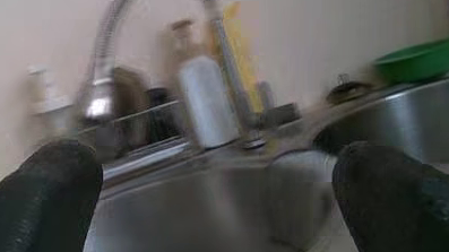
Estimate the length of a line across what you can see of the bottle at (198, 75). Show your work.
Real size ≈ 18.8 cm
Opposite edges: (180, 20), (221, 145)
Size in pixels = √((221 − 180)² + (145 − 20)²) = 132 px
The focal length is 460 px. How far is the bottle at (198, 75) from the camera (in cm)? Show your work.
Depth = focal length × real size / size in pixels = 460 × 18.8 / 132 = 65.5 cm
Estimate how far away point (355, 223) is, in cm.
9.3
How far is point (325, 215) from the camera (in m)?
0.389
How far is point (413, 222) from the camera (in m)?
0.072
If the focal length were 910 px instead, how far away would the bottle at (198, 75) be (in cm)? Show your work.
Depth = focal length × real size / size in pixels = 910 × 18.8 / 132 = 129.6 cm
